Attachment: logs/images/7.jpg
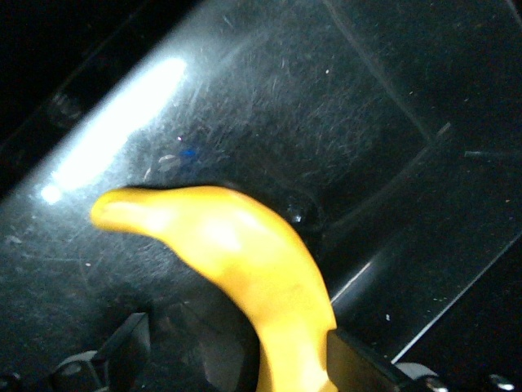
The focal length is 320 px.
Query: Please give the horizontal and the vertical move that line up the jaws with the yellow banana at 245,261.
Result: 0.3 centimeters right, then 4.1 centimeters up.
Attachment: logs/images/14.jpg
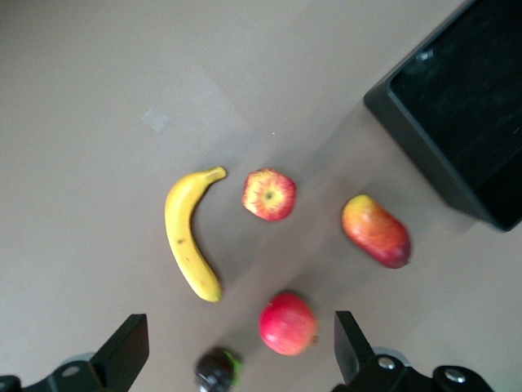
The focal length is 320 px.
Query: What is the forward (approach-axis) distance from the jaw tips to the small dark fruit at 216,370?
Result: Roughly 25.8 centimeters.
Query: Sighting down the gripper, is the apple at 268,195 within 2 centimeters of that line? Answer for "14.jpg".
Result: No.
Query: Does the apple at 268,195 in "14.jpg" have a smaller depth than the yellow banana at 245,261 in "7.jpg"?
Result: No.
